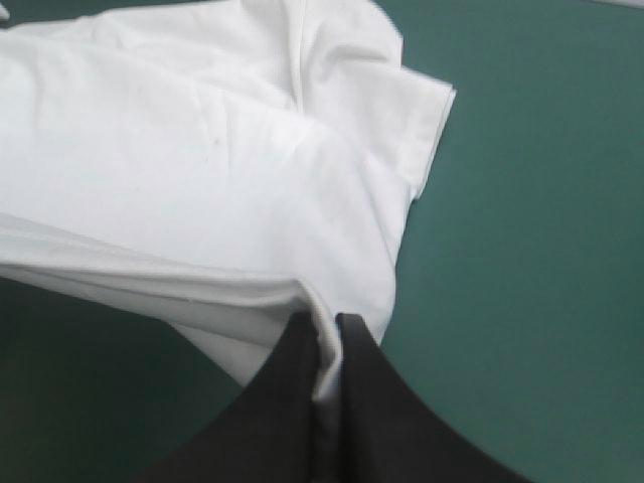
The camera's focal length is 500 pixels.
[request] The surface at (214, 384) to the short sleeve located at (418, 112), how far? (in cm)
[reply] 23.2 cm
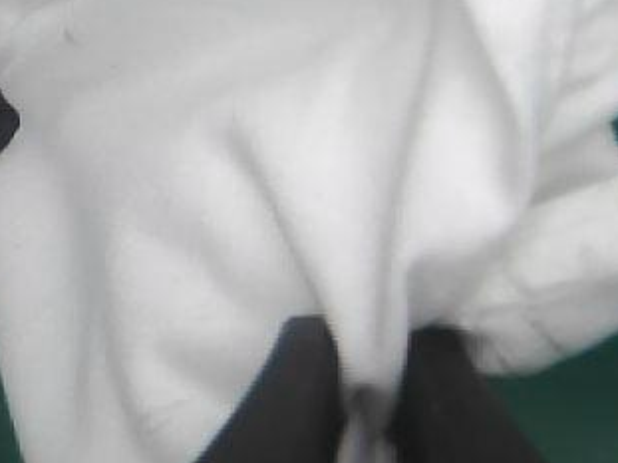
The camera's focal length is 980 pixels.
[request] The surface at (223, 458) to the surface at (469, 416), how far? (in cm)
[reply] 2.4 cm
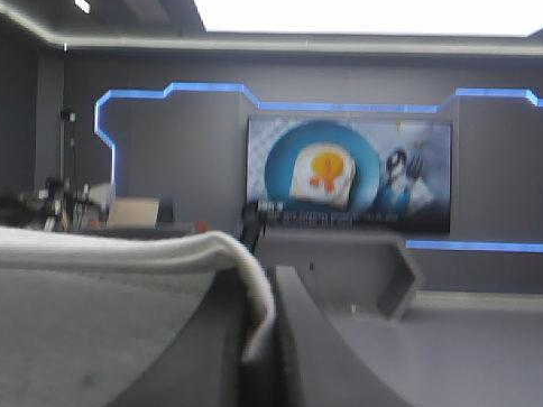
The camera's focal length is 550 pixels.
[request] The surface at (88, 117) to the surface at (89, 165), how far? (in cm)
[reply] 46.1 cm
